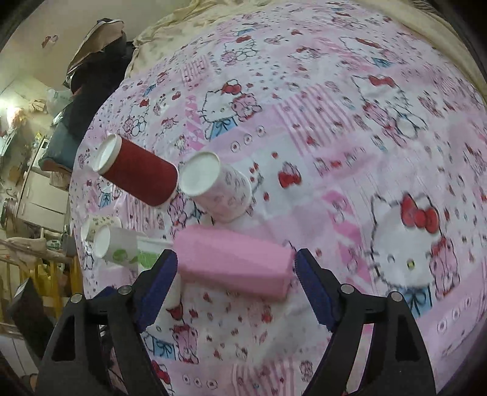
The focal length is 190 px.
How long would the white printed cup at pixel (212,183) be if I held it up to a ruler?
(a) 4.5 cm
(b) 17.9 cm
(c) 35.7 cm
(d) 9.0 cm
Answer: (d)
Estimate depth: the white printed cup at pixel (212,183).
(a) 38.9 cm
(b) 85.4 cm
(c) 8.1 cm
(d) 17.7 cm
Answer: (d)
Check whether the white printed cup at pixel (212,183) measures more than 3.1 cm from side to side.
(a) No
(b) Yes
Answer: (b)
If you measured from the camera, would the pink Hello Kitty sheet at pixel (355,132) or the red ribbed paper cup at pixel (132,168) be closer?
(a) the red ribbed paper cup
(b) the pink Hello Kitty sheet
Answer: (b)
